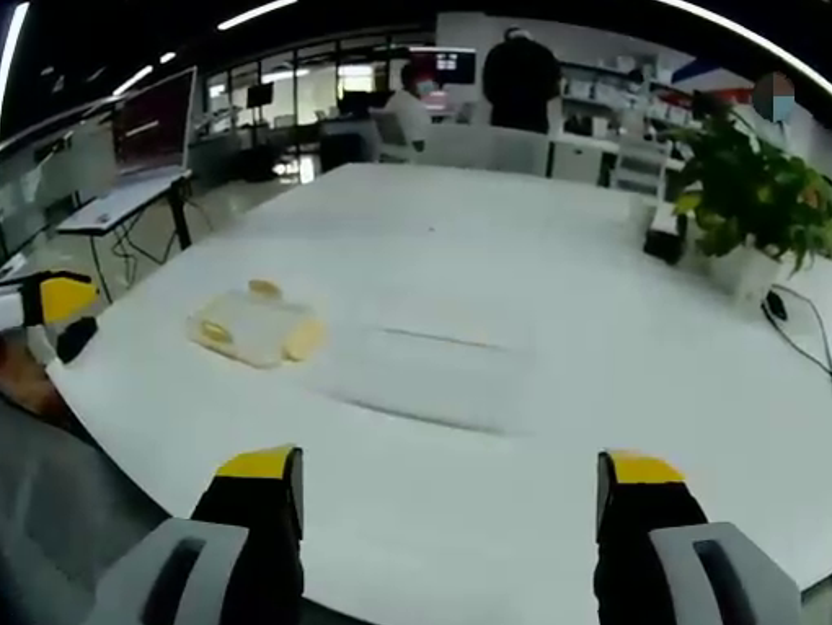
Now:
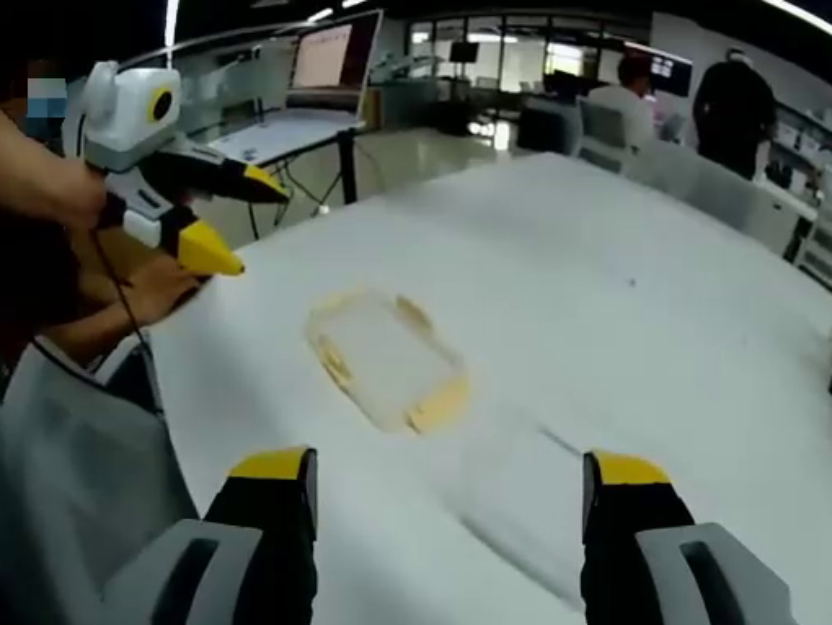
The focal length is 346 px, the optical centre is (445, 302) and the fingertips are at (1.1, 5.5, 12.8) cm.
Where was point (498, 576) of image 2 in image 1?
[396, 429]
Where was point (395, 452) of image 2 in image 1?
[281, 379]
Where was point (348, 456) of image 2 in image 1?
[246, 394]
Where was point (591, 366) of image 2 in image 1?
[417, 286]
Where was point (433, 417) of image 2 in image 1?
[303, 348]
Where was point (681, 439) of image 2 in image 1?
[512, 313]
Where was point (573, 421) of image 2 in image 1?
[415, 320]
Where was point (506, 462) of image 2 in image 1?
[369, 357]
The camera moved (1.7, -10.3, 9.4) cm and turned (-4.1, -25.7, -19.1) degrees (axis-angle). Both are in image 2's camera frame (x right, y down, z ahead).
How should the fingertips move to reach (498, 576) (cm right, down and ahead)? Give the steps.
Same point in image 1: (396, 429)
Lens distortion: too large to triangulate
Estimated depth ~ 18.0 cm
Right of the camera ~ 3.6 cm
Down from the camera ~ 18.9 cm
Offset = (right, down, depth) - fingertips = (3.6, 18.9, 18.0) - (1.1, 5.5, 12.8) = (2.5, 13.4, 5.2) cm
Would the fingertips close on that exact spot? no
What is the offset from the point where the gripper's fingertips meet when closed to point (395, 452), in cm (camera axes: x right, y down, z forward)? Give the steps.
Same point in image 1: (281, 379)
Lens distortion: too large to triangulate
Estimated depth ~ 25.9 cm
Right of the camera ~ -4.1 cm
Down from the camera ~ 12.2 cm
Offset = (right, down, depth) - fingertips = (-4.1, 12.2, 25.9) - (1.1, 5.5, 12.8) = (-5.2, 6.7, 13.1) cm
Would the fingertips close on that exact spot? no
